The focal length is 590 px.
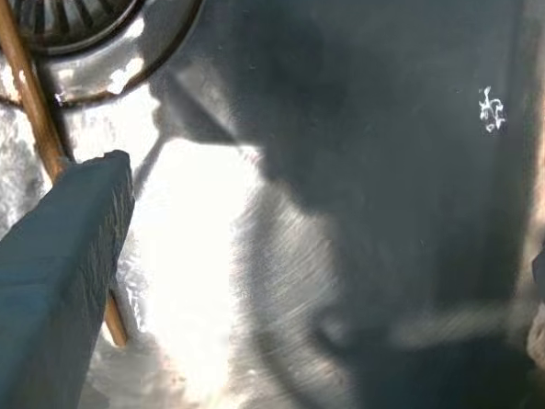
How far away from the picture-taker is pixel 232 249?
9.29 inches

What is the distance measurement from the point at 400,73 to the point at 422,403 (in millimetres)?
146

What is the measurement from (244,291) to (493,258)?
103mm

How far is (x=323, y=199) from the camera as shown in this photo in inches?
9.10

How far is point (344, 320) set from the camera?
0.812 feet

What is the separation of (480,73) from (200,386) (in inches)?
6.69

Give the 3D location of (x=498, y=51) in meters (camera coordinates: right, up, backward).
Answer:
(0.082, 0.055, -0.212)

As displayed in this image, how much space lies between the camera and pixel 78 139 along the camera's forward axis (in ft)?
0.723

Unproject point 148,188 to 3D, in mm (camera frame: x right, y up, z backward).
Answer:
(-47, 6, -228)

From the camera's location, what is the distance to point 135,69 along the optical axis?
0.214 meters

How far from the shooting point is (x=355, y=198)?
231 mm

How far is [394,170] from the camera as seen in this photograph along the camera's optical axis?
0.228m

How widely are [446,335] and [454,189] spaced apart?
65mm

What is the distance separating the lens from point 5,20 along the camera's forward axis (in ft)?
0.660

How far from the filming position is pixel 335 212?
0.764 feet

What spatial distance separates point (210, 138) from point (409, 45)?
0.261ft

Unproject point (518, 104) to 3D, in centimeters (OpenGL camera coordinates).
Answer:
(9.2, 3.7, -21.8)
